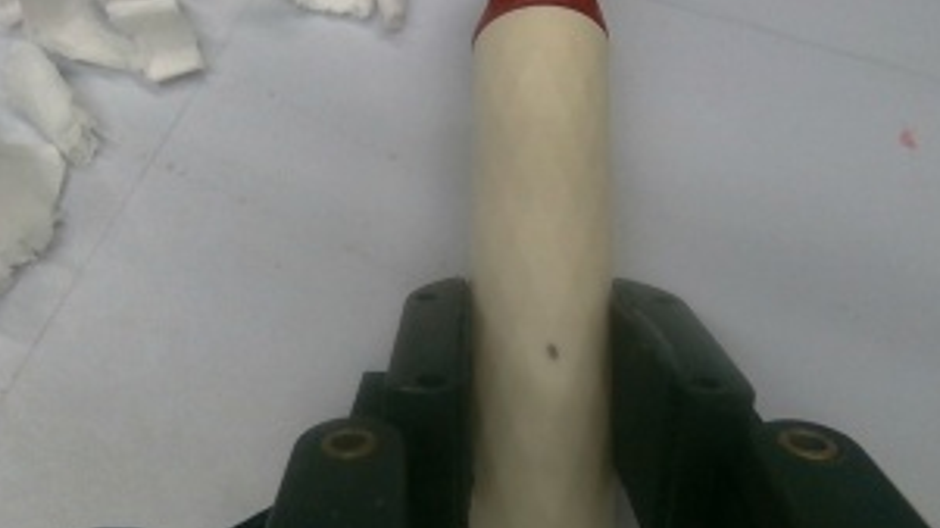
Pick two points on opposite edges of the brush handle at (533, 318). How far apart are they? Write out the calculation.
Physical size: about 1.7 cm
Opposite edges: (476, 318), (607, 318)
Size in the image = 607 - 476 = 131 px
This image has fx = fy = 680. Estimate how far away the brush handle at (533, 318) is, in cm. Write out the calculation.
Distance = focal length * physical size / size in the image = 680 * 1.7 / 131 = 8.8 cm
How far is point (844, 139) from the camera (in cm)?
13.1
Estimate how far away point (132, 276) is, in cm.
12.0
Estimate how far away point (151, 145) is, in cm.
12.9
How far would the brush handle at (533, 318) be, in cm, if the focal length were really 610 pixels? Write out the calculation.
Distance = focal length * physical size / size in the image = 610 * 1.7 / 131 = 7.9 cm
